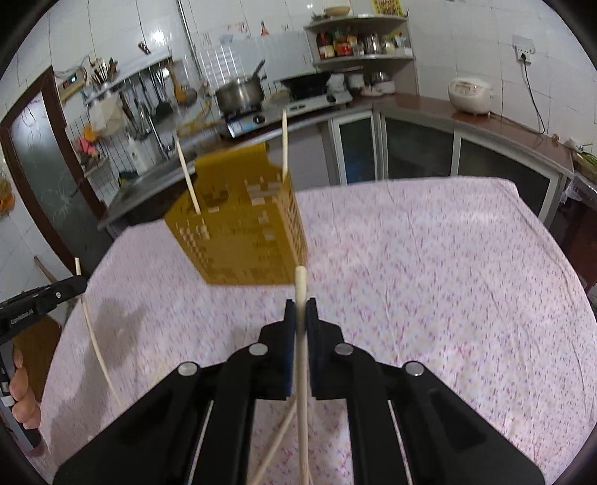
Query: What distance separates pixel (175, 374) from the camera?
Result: 61mm.
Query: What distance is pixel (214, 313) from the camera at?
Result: 287mm.
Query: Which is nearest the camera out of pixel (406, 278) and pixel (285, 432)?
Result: Pixel (285, 432).
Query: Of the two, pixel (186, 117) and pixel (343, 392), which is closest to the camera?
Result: Pixel (343, 392).
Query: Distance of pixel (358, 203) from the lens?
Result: 393mm.
